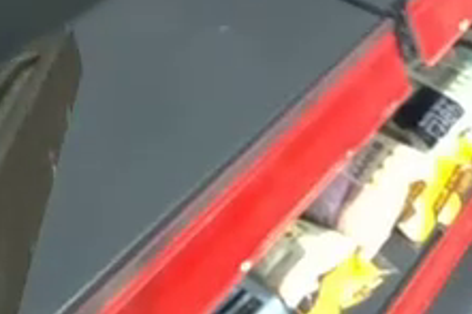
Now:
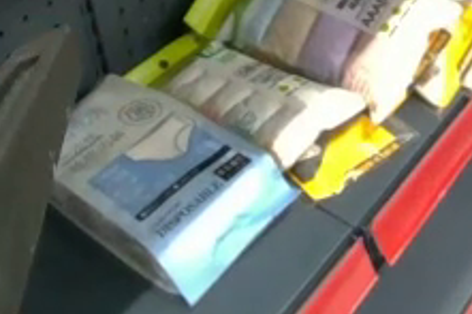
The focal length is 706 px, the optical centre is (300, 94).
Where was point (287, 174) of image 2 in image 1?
[292, 312]
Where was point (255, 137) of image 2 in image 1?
[266, 281]
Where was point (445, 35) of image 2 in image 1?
[421, 184]
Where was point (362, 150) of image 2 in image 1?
[352, 285]
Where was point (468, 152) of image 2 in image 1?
[441, 277]
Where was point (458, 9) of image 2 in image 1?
[432, 163]
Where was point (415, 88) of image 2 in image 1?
[398, 226]
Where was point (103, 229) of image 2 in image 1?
out of view
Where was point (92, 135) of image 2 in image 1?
hidden
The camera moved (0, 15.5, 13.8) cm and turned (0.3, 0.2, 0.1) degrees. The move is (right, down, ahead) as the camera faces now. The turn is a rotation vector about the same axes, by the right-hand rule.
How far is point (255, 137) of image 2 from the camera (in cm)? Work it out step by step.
Match in image 1: (266, 281)
Lens distortion: small
Without the rotation = (266, 281) rotated by (-0.3, -0.2, -0.1) degrees = (264, 285)
Disparity in y = 285 - 137 = 148 px
Pixels from centre = 285 - 94 = 191 px
Depth = (focal length × move down - pixels from centre × move ahead) / disparity = (706 × 15.5 - 191 × 13.8) / 148 = (10943 - 2635.8) / 148 = 8307.2 / 148 = 56.1 cm
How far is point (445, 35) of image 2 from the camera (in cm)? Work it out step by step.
Match in image 1: (421, 184)
Lens distortion: small
Without the rotation = (421, 184) rotated by (-0.3, -0.2, -0.1) degrees = (419, 187)
Disparity in y = 187 - 35 = 152 px
Pixels from centre = 187 - 94 = 93 px
Depth = (focal length × move down - pixels from centre × move ahead) / disparity = (706 × 15.5 - 93 × 13.8) / 152 = (10943 - 1283.4) / 152 = 9659.6 / 152 = 63.6 cm
